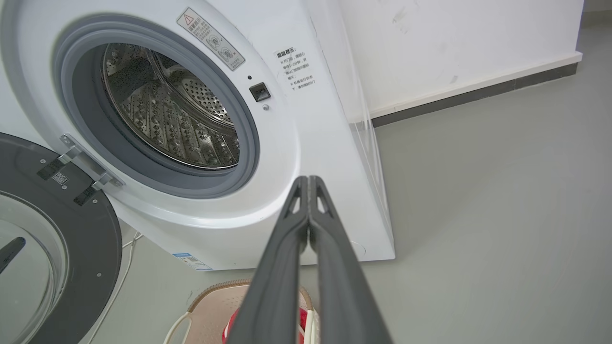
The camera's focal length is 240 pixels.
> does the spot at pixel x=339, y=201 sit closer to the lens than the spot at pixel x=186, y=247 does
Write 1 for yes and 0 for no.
1
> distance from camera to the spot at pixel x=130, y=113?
0.521 m.
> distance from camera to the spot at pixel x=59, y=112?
0.397 m.
